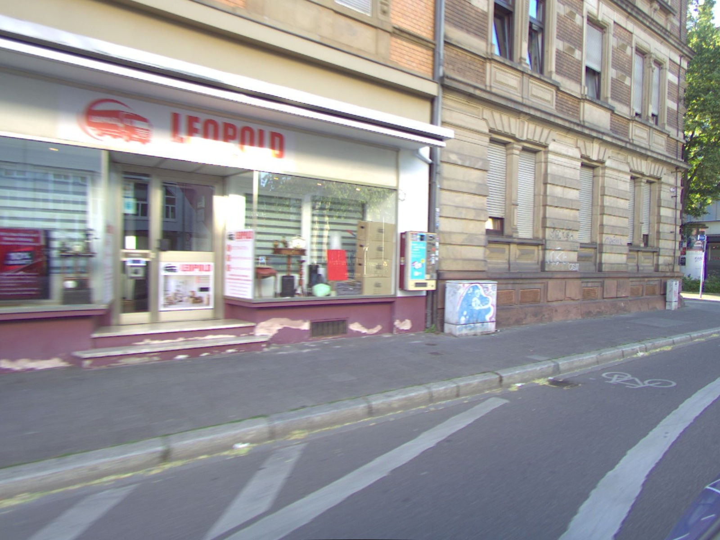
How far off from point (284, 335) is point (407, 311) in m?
2.43

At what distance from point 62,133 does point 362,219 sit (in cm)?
451

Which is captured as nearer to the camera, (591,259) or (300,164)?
(300,164)

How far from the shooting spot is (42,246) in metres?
5.37

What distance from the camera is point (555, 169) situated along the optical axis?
1092cm

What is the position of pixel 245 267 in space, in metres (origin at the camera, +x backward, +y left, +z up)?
(-6.76, 1.73, 0.04)

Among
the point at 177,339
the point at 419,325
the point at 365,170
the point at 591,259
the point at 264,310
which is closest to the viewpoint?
the point at 177,339

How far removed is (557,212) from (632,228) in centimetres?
456

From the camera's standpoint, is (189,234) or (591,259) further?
(591,259)

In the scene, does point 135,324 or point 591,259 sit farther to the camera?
point 591,259

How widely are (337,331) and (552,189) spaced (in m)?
6.55

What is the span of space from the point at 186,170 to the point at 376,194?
344 cm

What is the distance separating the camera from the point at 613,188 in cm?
1243

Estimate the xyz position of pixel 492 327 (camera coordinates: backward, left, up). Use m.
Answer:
(-8.87, -2.64, -1.11)

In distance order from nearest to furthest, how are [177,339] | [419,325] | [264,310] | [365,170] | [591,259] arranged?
[177,339]
[264,310]
[365,170]
[419,325]
[591,259]

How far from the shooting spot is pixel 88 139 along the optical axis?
5.32 m

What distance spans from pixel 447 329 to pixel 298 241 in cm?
328

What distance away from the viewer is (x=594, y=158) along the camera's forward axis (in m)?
12.1

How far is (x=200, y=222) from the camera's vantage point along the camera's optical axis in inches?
328

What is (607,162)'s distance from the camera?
1227cm

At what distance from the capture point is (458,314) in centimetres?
833

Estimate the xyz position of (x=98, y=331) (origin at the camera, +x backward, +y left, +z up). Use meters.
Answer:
(-5.61, 3.27, -0.75)

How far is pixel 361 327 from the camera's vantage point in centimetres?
789
